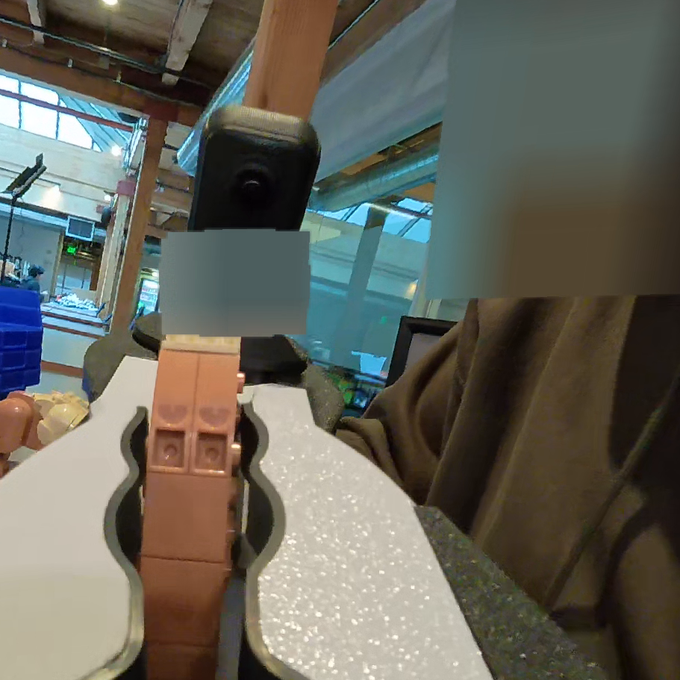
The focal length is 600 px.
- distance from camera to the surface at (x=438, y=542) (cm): 8.9
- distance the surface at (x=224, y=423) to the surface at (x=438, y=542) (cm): 4.3
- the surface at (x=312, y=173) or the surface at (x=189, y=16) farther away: surface at (x=189, y=16)
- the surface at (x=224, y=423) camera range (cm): 10.9
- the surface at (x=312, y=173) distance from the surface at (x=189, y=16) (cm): 507.9
